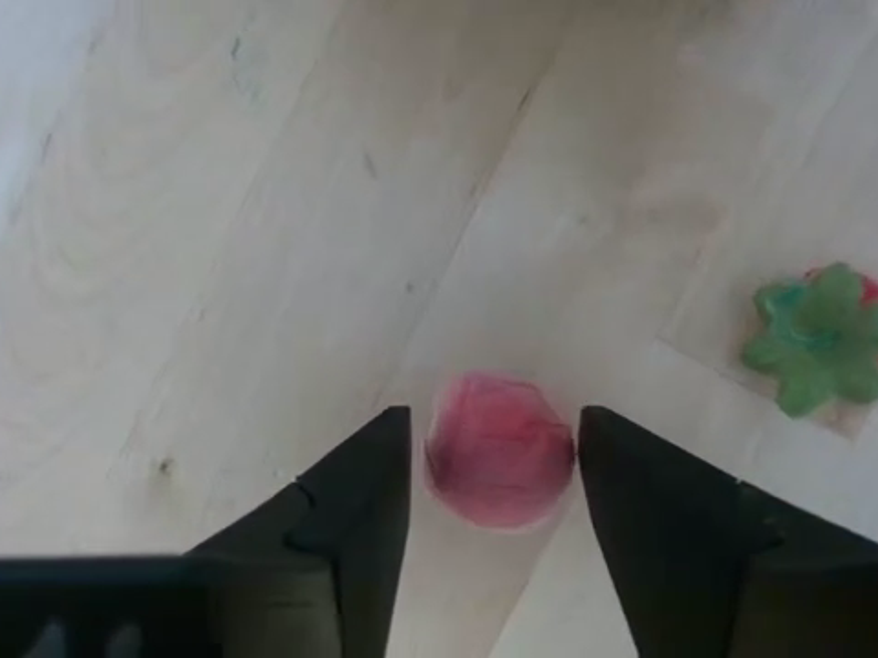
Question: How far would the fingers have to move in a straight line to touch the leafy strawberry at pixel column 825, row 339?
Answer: From the fingertips, the distance to the leafy strawberry at pixel column 825, row 339 comes to 6.3 cm.

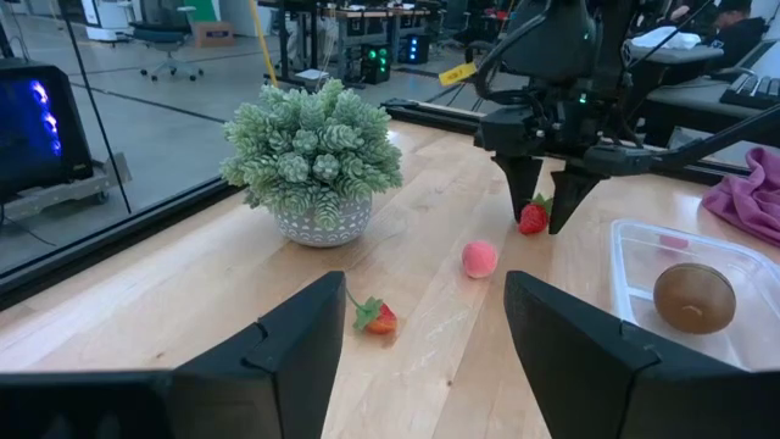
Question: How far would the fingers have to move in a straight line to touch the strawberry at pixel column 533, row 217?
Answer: From the fingertips, the distance to the strawberry at pixel column 533, row 217 comes to 34.1 cm.

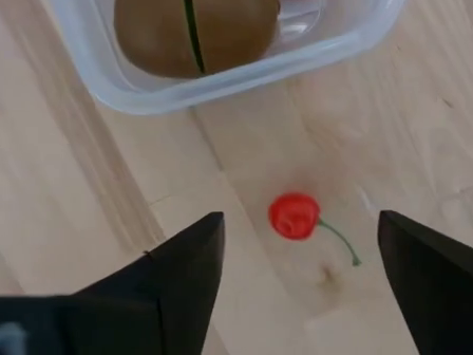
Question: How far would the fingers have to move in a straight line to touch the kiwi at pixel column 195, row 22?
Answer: From the fingertips, the distance to the kiwi at pixel column 195, row 22 comes to 8.5 cm.

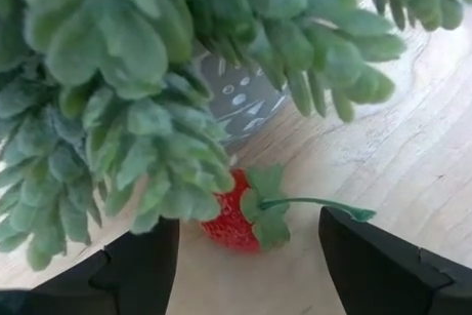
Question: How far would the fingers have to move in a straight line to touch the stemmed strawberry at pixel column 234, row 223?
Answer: From the fingertips, the distance to the stemmed strawberry at pixel column 234, row 223 comes to 0.6 cm.

